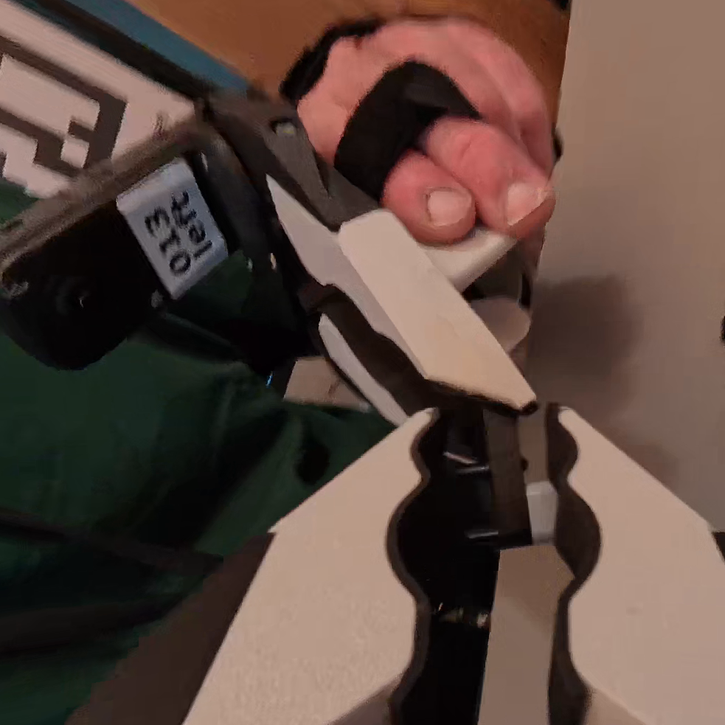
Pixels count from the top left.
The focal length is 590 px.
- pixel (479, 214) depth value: 17 cm
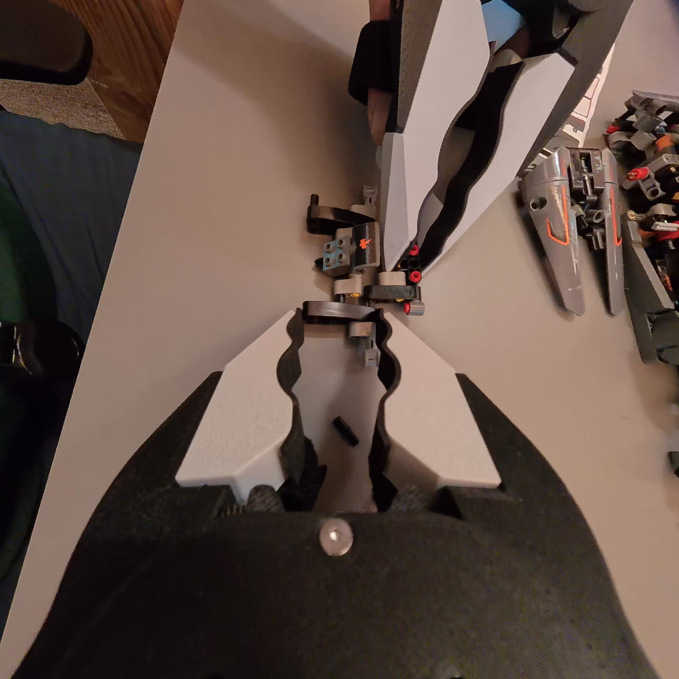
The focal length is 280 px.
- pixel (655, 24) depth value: 27 cm
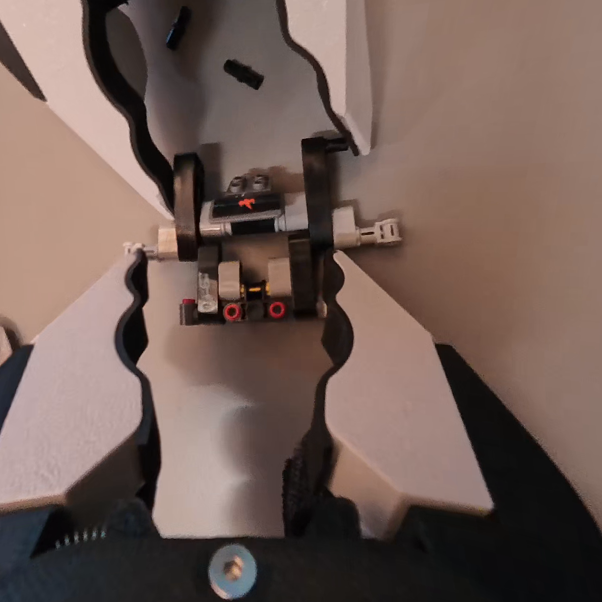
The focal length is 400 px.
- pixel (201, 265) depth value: 15 cm
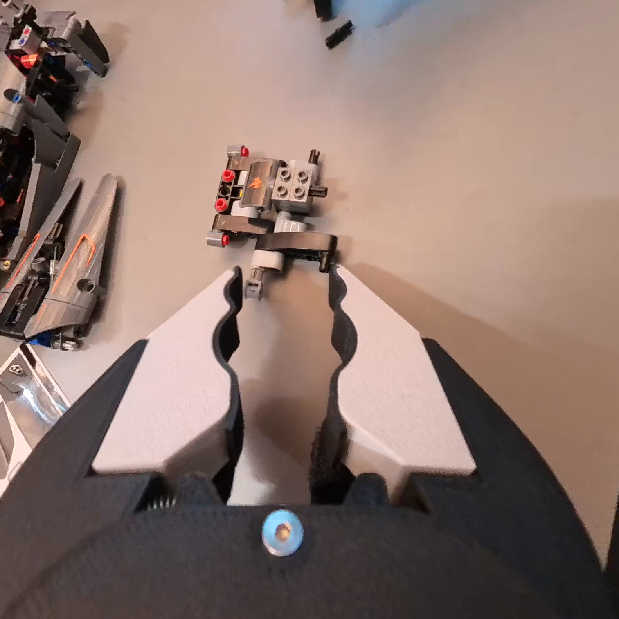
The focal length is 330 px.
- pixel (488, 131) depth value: 15 cm
